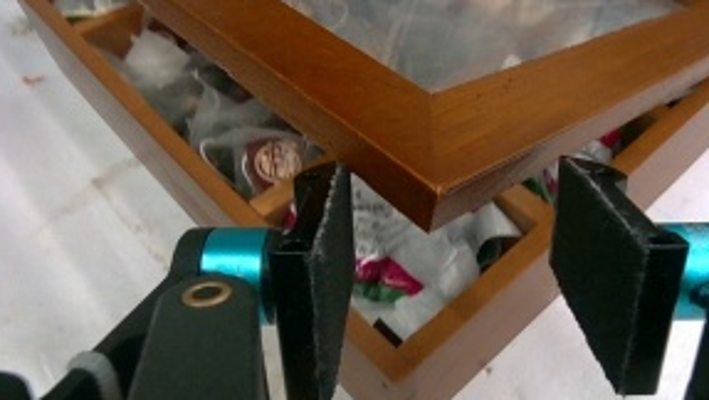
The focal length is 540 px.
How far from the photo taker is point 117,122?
0.23 m

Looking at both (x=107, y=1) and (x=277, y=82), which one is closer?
(x=277, y=82)

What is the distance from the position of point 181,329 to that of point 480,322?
3.45 inches

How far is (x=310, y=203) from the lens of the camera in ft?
0.30

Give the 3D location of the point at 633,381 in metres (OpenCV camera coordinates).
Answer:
(0.044, 0.029, 0.080)

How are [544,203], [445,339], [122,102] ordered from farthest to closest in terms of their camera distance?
[122,102] > [544,203] > [445,339]

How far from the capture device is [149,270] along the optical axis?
0.687 ft

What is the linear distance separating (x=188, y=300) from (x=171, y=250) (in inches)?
5.85

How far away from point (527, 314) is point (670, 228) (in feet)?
0.30

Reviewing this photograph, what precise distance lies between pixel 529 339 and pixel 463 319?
0.204 feet

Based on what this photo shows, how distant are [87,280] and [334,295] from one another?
15.4cm

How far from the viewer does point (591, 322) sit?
0.298 ft

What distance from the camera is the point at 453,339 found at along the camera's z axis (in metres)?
0.13

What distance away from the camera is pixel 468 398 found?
0.16 m

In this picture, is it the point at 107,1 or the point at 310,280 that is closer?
the point at 310,280

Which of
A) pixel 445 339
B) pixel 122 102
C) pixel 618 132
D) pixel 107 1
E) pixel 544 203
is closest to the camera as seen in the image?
pixel 445 339

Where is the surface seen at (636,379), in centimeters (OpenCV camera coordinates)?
(4.5, 2.8, 7.9)

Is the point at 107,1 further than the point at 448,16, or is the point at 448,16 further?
the point at 107,1

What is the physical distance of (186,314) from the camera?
70 millimetres

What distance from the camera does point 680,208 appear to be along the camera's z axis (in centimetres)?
20.6

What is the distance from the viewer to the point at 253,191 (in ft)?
0.59

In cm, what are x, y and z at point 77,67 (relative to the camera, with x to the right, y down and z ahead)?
(-11.1, -5.3, 23.2)
